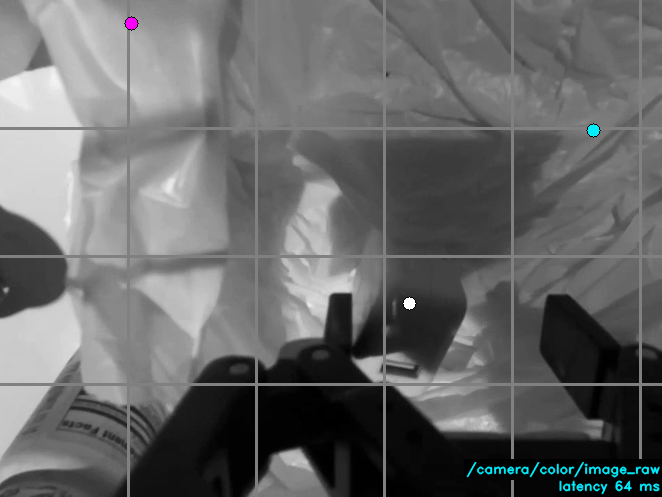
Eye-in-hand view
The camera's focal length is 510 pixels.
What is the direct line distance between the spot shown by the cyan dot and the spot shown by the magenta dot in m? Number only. 0.139
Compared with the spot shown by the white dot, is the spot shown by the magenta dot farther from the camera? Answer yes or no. no
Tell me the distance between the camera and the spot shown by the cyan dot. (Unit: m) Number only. 0.162
